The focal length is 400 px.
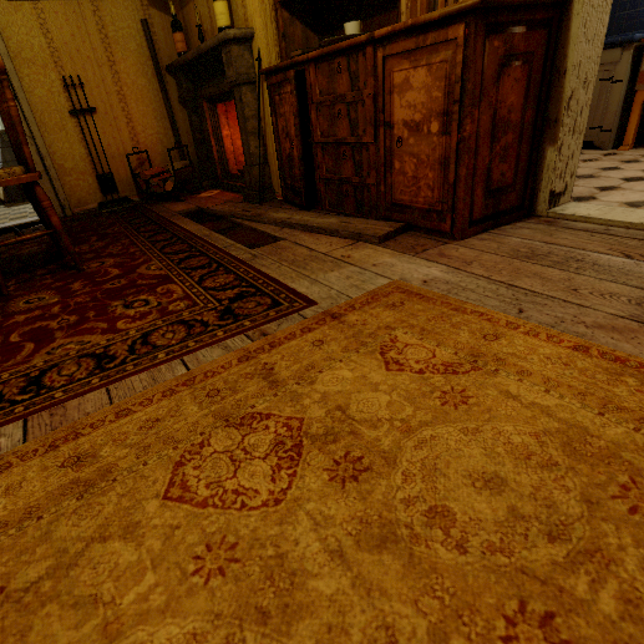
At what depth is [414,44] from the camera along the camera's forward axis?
1906mm

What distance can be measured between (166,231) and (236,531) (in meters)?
2.66

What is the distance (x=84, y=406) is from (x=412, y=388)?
37.8 inches

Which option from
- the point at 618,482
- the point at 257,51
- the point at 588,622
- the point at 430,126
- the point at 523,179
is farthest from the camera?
the point at 257,51

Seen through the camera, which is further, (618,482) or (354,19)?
(354,19)

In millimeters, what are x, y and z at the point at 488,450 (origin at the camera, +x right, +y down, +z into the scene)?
(349, 272, 863)

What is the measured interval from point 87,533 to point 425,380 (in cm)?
86

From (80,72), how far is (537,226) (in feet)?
14.1

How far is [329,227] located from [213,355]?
1.34 metres

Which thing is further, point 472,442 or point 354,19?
point 354,19

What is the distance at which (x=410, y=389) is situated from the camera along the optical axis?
1.06 metres

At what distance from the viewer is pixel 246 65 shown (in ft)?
10.2

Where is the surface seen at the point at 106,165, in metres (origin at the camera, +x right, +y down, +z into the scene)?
(-2.32, -1.68, 4.18)

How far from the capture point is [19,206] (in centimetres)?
528

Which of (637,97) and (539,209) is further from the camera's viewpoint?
(637,97)

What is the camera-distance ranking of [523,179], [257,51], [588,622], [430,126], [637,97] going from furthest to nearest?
[637,97] → [257,51] → [523,179] → [430,126] → [588,622]

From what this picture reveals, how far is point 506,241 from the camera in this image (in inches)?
79.2

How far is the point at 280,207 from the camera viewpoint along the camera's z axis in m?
3.04

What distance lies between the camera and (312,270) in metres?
1.93

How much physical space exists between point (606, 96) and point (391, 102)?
2.58 meters

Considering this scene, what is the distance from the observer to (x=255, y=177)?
11.4ft

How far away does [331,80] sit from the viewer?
8.11 ft

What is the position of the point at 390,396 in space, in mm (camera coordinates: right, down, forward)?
(173, 195, 1041)
